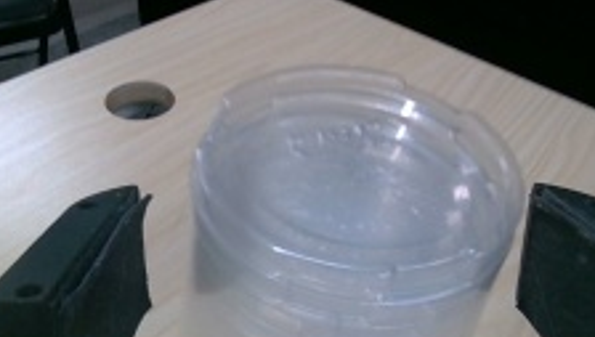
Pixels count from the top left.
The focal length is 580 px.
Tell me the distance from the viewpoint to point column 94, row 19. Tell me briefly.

Maybe 66.0 inches.

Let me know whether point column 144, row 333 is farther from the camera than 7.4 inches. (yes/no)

Yes

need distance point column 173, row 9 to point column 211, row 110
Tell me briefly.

Somewhere around 48.0 inches.

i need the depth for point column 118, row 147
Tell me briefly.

It's 14.7 inches away.

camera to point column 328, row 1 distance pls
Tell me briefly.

Maybe 22.6 inches.

